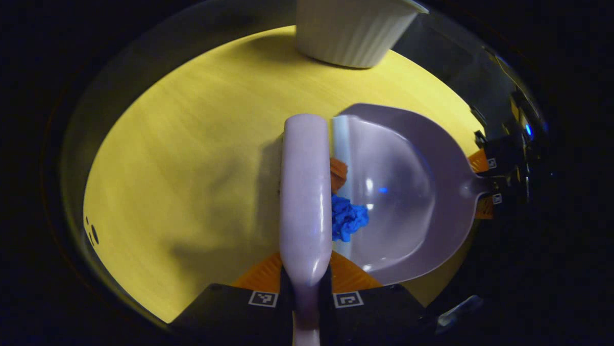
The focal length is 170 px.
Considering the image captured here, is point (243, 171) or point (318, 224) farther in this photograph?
point (243, 171)

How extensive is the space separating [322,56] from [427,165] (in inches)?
10.73

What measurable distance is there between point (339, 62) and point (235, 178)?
0.278 meters

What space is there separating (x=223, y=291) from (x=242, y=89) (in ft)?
0.852

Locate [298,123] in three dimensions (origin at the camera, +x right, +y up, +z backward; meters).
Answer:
(-0.007, 0.048, -0.135)

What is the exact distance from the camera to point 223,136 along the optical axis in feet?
0.577

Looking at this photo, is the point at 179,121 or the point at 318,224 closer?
the point at 318,224

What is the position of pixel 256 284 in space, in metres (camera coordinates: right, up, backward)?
(-0.031, -0.078, -0.075)

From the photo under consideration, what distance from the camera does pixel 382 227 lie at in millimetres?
172

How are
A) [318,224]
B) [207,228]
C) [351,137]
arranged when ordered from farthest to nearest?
[351,137]
[207,228]
[318,224]

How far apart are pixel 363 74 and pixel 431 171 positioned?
22.5 cm

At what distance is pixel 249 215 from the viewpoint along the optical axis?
159 millimetres

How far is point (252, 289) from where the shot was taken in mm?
70

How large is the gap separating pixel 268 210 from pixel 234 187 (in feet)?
0.152

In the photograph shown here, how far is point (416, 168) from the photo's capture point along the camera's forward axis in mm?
201

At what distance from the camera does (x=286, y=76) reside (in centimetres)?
21.4

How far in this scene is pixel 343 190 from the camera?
168mm

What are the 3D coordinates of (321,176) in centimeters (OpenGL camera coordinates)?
(1.1, -0.2, -11.8)

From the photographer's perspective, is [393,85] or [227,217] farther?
[393,85]

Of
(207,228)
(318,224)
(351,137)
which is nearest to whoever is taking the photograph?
(318,224)

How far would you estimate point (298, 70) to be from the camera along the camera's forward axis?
22.2 centimetres

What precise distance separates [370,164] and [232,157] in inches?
6.47

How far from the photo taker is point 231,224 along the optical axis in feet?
0.503
